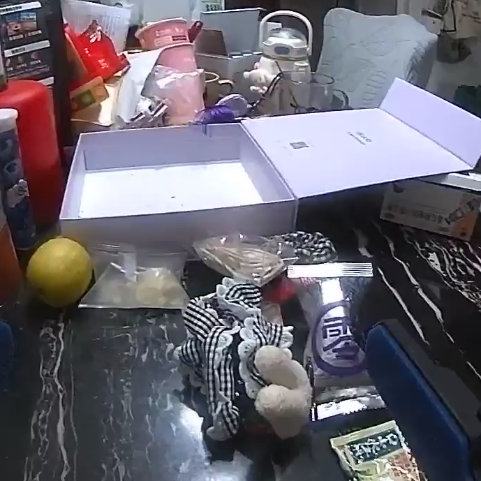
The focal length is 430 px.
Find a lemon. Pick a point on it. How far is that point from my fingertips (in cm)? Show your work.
Where the fingertips would meet: pixel (183, 306), depth ~ 13.1 cm
Lemon: pixel (61, 269), depth ~ 33.2 cm
Ahead = object depth - fingertip depth = 33.2 - 13.1 = 20.1 cm
Right of the fingertips ~ -9.9 cm
Down from the fingertips ~ 2.6 cm
Straight-line distance = sqrt(ahead**2 + right**2 + down**2) = sqrt(20.1**2 + (-9.9)**2 + 2.6**2) = 22.6 cm
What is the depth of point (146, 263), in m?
0.363
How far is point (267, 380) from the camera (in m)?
0.225
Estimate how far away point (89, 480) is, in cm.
21.5
